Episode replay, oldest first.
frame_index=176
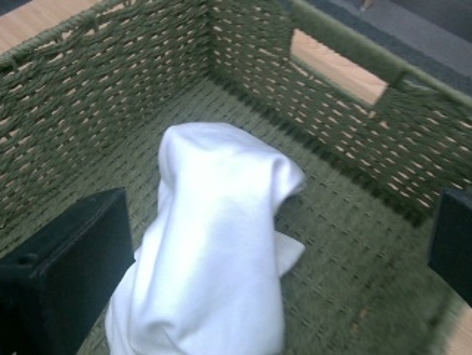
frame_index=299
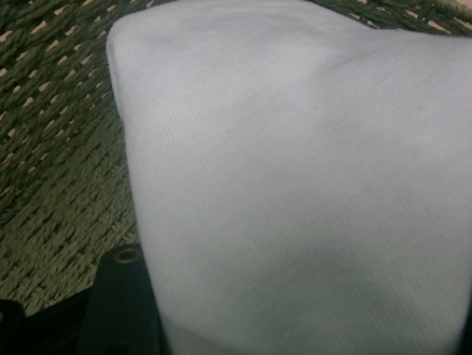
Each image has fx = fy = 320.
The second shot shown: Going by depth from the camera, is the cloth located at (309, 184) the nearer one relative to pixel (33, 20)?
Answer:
Yes
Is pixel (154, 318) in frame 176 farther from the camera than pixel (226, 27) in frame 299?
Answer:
Yes
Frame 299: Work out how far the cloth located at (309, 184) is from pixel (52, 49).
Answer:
Around 153 mm
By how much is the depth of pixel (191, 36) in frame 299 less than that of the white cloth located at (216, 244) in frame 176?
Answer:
115 mm
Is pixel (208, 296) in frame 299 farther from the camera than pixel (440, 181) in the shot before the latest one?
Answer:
No
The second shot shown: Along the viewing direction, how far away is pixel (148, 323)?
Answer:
Around 62 mm
